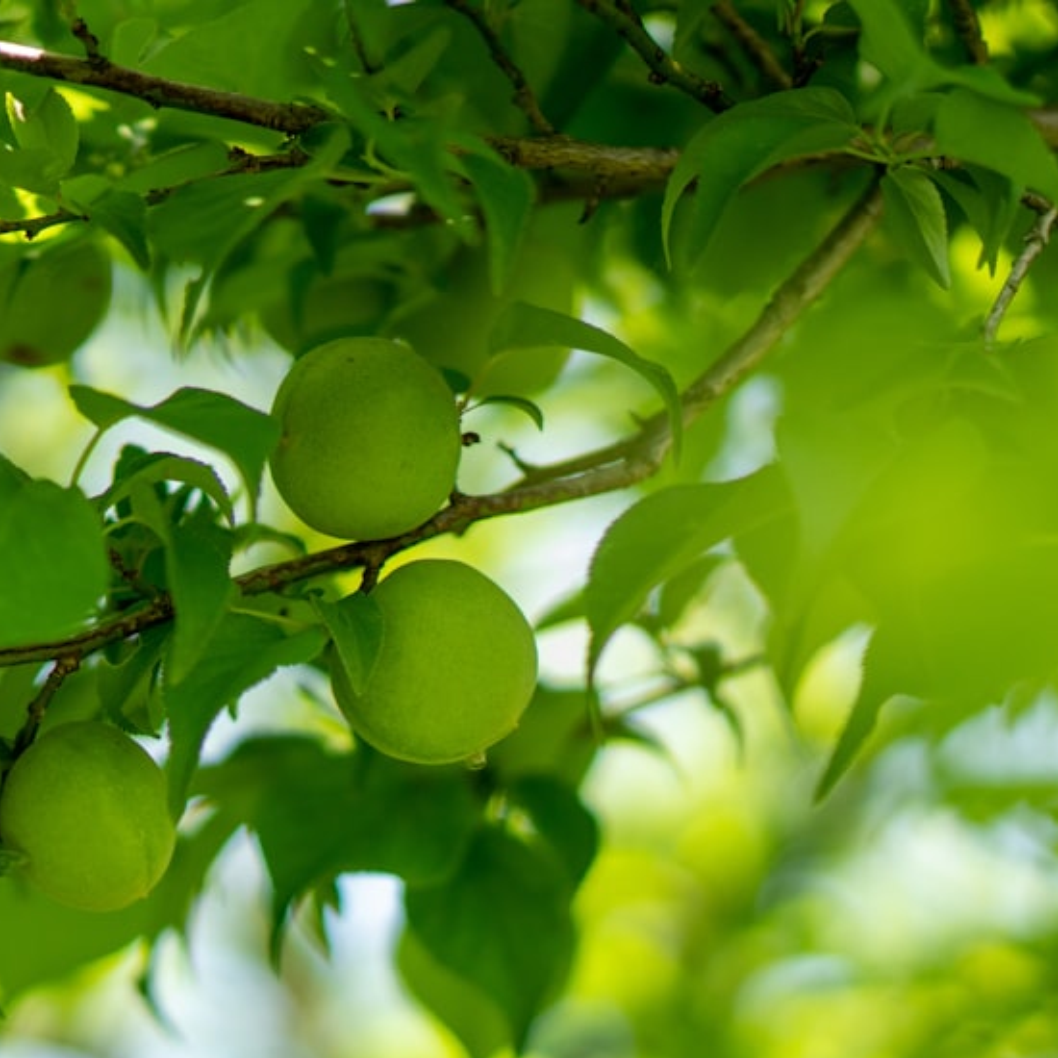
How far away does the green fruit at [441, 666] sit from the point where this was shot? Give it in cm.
54.2 cm.
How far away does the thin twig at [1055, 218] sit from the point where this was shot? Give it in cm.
57.8 cm.
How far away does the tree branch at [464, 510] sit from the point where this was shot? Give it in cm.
57.5 cm.
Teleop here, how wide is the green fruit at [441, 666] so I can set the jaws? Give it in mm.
40 mm.
